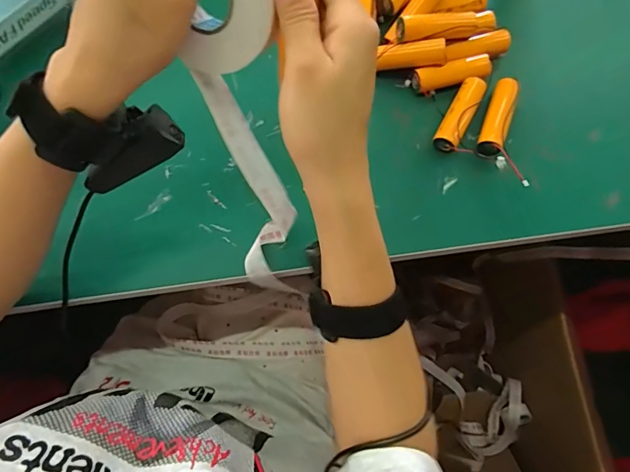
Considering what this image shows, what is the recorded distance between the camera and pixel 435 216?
1.228 ft

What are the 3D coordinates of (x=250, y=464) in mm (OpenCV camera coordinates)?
(-41, 144, 268)

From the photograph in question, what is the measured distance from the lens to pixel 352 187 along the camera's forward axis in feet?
0.723

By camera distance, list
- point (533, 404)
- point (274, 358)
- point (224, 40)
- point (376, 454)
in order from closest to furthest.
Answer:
point (224, 40)
point (376, 454)
point (274, 358)
point (533, 404)

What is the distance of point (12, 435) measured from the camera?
0.228m

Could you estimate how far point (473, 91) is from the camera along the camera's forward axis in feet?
1.274

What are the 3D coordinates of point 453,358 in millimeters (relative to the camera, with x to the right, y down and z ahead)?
(274, 242, 848)

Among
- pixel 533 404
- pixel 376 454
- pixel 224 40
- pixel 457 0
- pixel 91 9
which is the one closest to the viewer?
pixel 91 9

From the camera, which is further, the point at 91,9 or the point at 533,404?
the point at 533,404

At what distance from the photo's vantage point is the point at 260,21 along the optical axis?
0.737 ft

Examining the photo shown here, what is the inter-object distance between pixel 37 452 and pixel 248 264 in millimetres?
182

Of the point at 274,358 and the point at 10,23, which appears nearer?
the point at 10,23

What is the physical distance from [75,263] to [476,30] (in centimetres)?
40.8

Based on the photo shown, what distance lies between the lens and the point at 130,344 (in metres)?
0.510

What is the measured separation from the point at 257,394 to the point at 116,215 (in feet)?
0.778

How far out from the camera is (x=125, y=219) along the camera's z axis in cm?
36.6

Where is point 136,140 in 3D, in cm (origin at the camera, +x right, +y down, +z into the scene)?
(-11.6, -6.2, 27.4)

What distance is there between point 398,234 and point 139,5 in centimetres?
25.2

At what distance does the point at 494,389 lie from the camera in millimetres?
848

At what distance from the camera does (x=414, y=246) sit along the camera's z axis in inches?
14.40

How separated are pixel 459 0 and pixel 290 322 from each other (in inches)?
15.30

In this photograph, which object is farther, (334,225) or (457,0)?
(457,0)

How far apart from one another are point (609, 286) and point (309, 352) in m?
0.509
